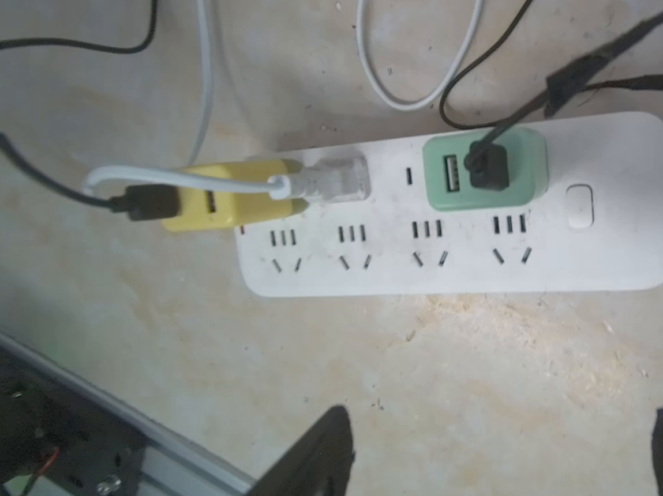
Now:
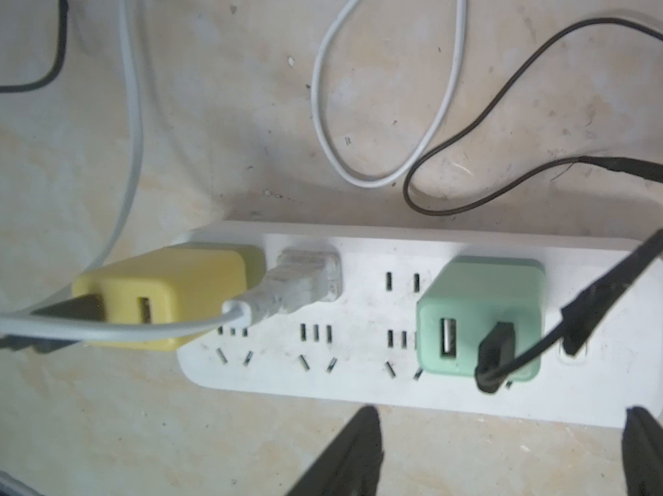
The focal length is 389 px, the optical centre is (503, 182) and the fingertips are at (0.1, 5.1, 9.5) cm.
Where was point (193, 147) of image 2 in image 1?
[262, 94]
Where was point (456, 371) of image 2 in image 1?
[461, 200]
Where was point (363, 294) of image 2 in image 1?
[388, 191]
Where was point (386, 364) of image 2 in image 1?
[414, 254]
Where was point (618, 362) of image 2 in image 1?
[625, 222]
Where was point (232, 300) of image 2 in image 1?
[275, 175]
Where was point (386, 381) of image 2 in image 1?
[416, 270]
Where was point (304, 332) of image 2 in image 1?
[342, 234]
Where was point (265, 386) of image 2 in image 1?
[314, 289]
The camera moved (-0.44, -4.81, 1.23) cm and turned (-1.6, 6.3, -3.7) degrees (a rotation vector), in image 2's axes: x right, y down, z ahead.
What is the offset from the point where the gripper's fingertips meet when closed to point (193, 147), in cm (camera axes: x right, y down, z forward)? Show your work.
Match in image 1: (262, 94)
Lens distortion: small
Without the rotation = (262, 94) rotated by (1.6, -6.3, 3.7) degrees = (203, 57)
Shift in y = 57 - 147 = -90 px
Pixels from centre = 57 - 182 = -125 px
Depth = (focal length × move down - pixels from centre × move ahead) / shift = (389 × (-4.81) - (-125) × 1.23) / (-90) = (-1871.09 - (-153.75)) / (-90) = -1717.34 / (-90) = 19.1 cm
Right of the camera = (x - centre x) × depth / focal length = (193 - 503) × 19.1 / 389 = -15.2 cm
Down from the camera = (y - centre y) × depth / focal length = (147 - 182) × 19.1 / 389 = -1.7 cm
Offset = (right, down, depth) - fingertips = (-15.2, -1.7, 19.1) - (0.1, 5.1, 9.5) = (-15.3, -6.8, 9.6) cm
Between the fingers? no
